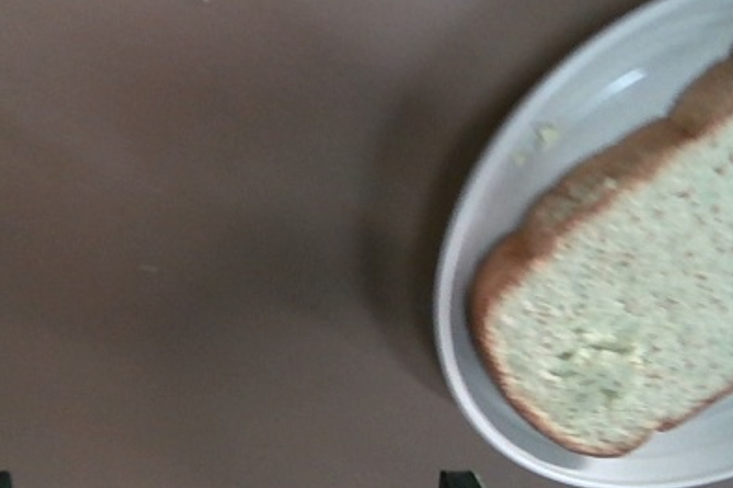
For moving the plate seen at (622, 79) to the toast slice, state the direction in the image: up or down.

down

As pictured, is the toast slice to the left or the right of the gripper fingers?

right

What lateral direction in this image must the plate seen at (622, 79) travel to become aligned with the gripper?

left

